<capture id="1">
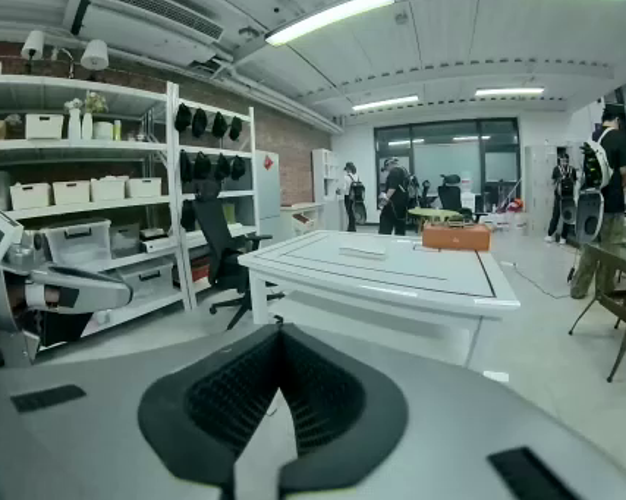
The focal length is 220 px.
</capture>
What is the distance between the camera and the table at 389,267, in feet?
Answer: The table at 389,267 sits about 2.2 feet away.
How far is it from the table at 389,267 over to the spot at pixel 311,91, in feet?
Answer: Around 14.4 feet, point to point.
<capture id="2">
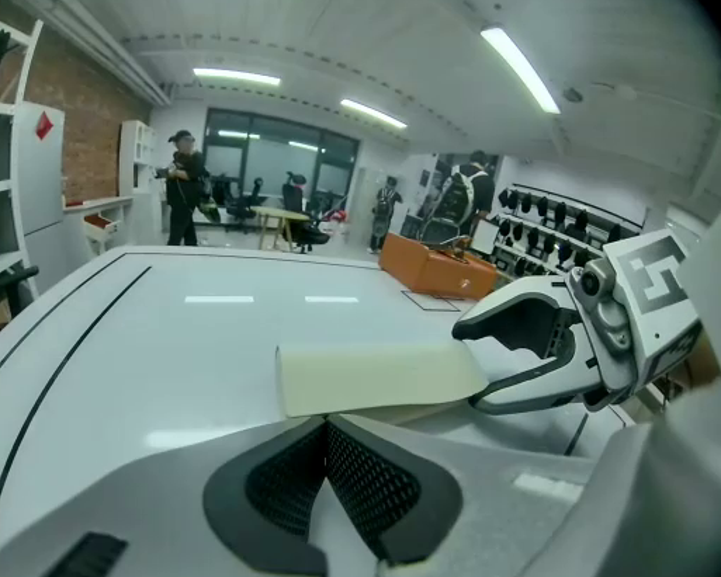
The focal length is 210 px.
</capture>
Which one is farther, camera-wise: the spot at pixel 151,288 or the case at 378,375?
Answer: The spot at pixel 151,288.
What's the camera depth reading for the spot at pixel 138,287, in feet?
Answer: Its depth is about 0.6 feet.
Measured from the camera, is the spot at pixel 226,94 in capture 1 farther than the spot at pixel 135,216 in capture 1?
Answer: Yep
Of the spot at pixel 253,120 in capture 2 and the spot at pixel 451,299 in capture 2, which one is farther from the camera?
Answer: It's the spot at pixel 253,120 in capture 2.
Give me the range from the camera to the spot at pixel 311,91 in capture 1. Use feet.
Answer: Approximately 12.1 feet.
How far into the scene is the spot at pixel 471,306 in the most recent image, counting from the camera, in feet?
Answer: The spot at pixel 471,306 in the most recent image sits about 1.4 feet away.
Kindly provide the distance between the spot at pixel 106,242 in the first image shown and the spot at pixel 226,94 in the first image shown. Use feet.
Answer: About 8.7 feet.
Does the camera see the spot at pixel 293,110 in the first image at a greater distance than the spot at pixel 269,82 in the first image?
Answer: Yep
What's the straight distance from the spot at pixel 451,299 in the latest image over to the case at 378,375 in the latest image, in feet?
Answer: Close to 1.1 feet.
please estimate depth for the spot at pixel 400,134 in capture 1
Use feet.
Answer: It's 16.3 feet away.
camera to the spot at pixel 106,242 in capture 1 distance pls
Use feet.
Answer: I'd estimate 3.8 feet.
